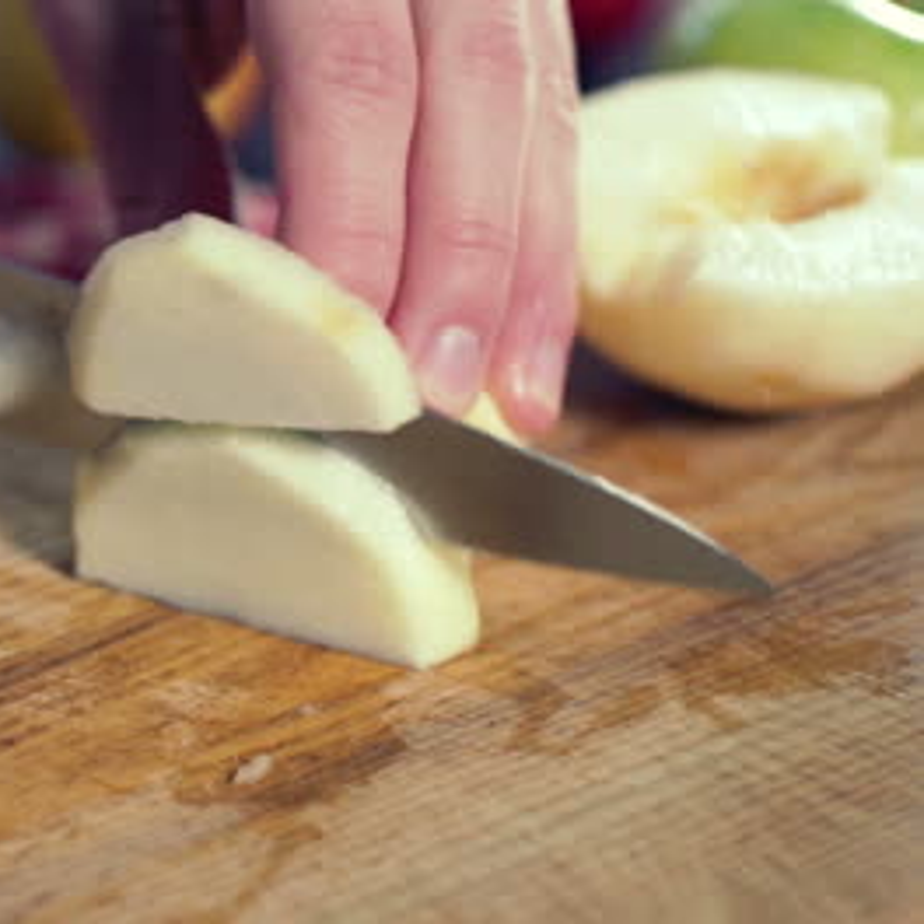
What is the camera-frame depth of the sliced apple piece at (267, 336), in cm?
51.5
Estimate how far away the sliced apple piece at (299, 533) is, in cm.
52.9
